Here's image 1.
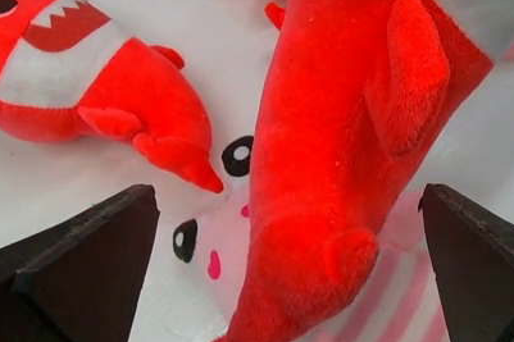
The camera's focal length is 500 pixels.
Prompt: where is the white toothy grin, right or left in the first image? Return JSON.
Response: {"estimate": "left"}

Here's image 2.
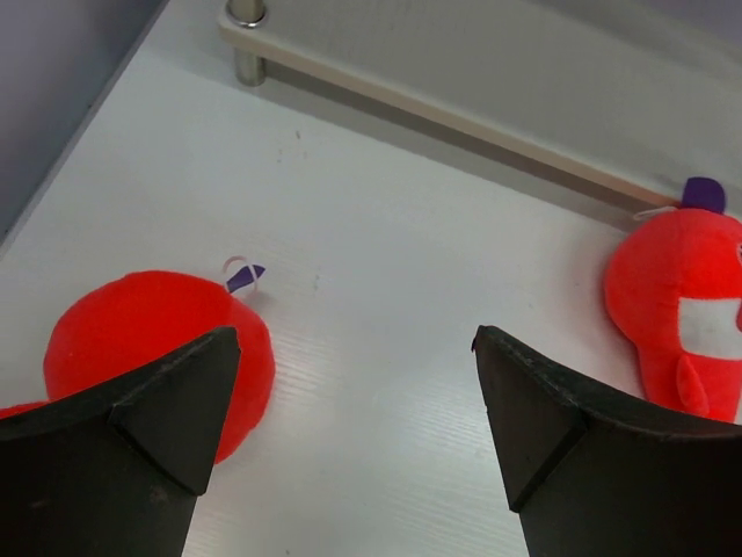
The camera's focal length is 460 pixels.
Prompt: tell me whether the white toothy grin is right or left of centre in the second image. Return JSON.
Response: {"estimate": "right"}

